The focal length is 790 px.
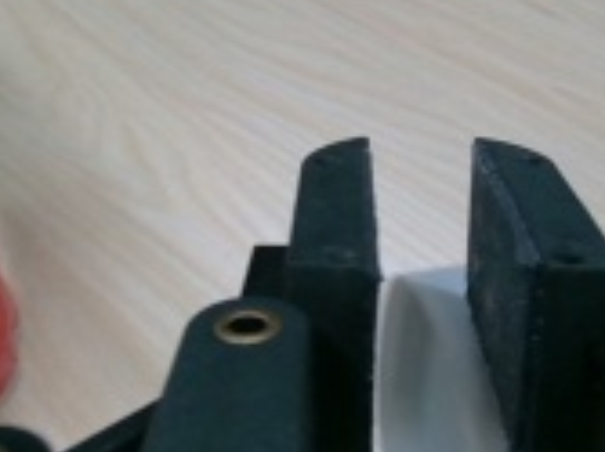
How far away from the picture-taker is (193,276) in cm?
34.3

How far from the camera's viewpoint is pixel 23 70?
45.0cm

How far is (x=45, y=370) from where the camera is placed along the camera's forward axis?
321 millimetres

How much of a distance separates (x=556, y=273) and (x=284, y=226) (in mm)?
285

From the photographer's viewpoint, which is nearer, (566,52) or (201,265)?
(201,265)

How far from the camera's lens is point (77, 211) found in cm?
37.5

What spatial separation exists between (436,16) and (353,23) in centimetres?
4.9

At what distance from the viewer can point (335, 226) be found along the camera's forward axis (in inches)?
3.33

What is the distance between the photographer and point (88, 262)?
1.161ft

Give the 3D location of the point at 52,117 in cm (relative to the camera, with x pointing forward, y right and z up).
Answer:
(42.1, -13.1, 5.8)

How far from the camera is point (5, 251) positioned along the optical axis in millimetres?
363

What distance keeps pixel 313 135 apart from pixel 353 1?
0.12 meters

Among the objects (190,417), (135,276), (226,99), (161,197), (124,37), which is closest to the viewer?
(190,417)

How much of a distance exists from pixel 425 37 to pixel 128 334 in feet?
0.76

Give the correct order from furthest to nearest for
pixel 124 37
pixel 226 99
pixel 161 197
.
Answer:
1. pixel 124 37
2. pixel 226 99
3. pixel 161 197

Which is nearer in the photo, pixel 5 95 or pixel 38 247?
pixel 38 247

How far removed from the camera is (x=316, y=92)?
1.360 ft

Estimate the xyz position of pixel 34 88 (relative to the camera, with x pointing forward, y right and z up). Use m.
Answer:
(0.437, -0.147, 0.076)

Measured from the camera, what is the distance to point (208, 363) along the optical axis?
6.7cm

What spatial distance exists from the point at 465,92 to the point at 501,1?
0.09 metres

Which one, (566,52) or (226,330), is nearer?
(226,330)

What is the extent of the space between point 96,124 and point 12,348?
14.1cm

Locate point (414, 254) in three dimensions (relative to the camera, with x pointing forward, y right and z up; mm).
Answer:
(340, 49, -12)
